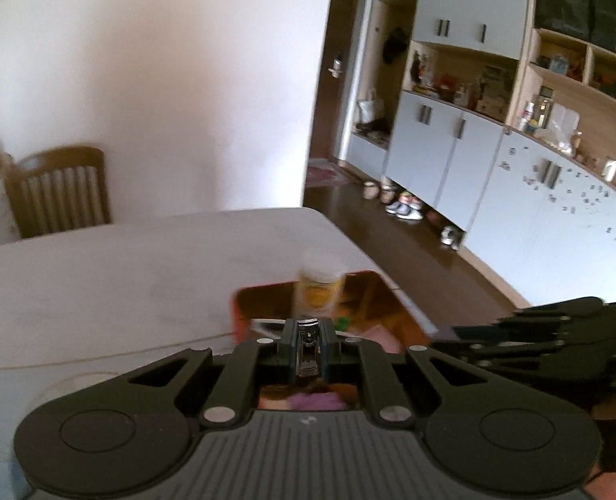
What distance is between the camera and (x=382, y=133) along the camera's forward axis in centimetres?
270.5

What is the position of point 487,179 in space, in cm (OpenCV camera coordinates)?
(116.8, -46.2, 166.8)

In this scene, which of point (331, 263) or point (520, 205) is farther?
point (520, 205)

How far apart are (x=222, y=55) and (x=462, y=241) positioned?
6.190 feet

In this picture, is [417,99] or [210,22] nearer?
[210,22]

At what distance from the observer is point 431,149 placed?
2044mm

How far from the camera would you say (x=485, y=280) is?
180.1cm

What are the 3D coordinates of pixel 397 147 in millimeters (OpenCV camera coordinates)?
(760, -876, 2377)

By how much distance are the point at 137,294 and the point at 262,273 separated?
0.186m

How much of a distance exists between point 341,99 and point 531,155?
202.8cm

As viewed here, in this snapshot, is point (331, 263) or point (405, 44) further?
point (405, 44)

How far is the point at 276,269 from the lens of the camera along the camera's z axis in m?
0.448

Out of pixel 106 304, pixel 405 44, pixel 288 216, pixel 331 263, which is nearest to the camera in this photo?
pixel 331 263

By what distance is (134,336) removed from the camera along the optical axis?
0.307 metres

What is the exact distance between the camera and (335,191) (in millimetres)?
2614

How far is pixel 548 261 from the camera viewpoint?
1351 millimetres

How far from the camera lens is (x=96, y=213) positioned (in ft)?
3.064

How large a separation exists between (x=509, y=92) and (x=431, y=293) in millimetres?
1578

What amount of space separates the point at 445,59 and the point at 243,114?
2.013 m

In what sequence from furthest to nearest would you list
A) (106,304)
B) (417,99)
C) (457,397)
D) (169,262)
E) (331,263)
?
(417,99), (169,262), (106,304), (331,263), (457,397)

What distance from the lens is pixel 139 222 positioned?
1.636ft

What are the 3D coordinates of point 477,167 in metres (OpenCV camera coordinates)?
(1.126, -0.557, 1.716)

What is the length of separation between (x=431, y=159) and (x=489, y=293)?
107.3cm
